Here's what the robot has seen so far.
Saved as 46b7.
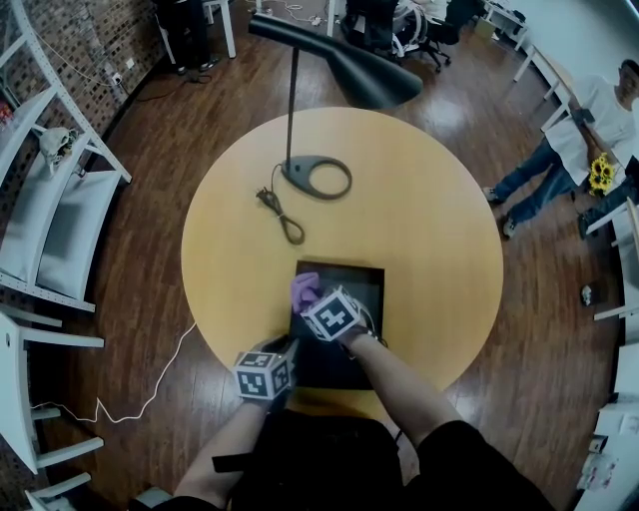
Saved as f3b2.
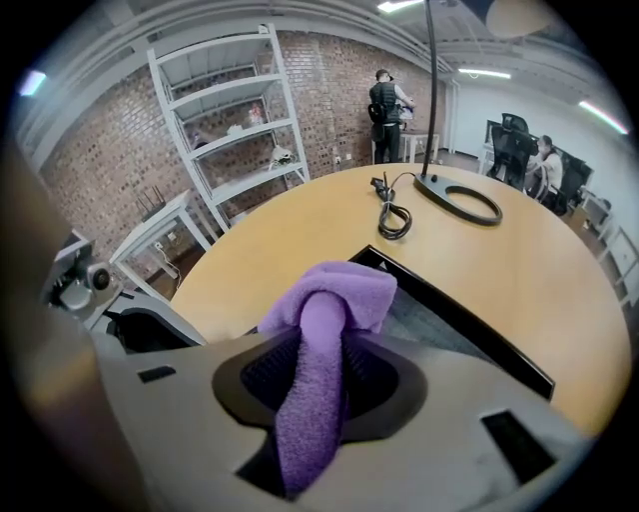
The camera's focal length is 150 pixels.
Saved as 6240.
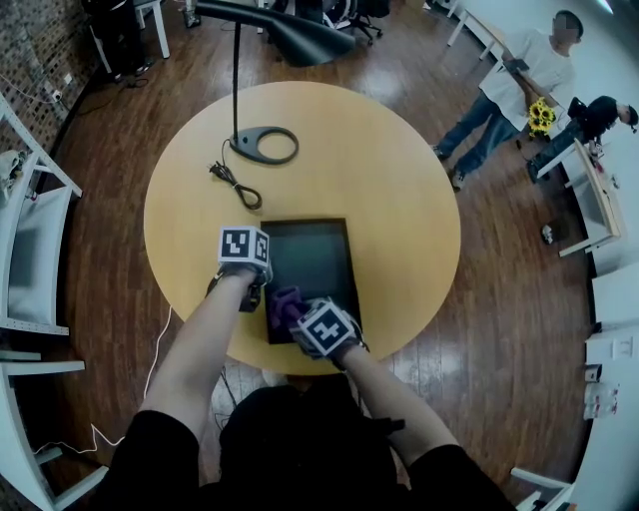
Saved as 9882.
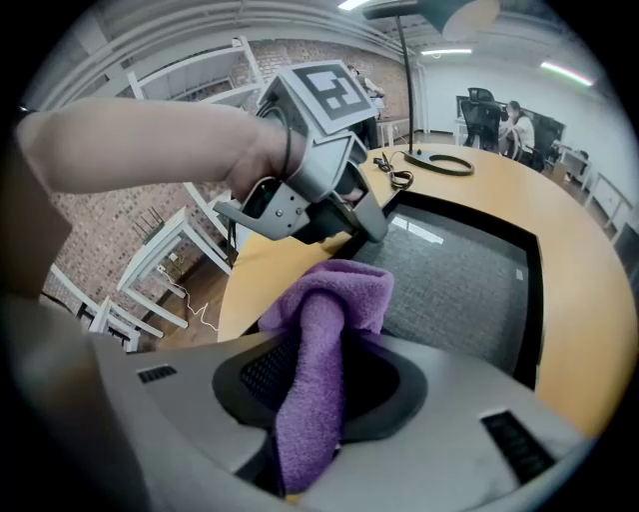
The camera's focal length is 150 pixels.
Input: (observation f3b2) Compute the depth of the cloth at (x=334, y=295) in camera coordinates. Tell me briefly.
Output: Close to 9.4 cm.
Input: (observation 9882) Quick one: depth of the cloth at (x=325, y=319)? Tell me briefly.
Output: Depth: 8.9 cm.
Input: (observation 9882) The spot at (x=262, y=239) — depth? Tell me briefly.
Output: Somewhere near 28.4 cm.
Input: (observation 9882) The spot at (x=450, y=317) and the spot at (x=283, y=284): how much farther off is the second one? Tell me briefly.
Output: Around 9.0 cm deeper.
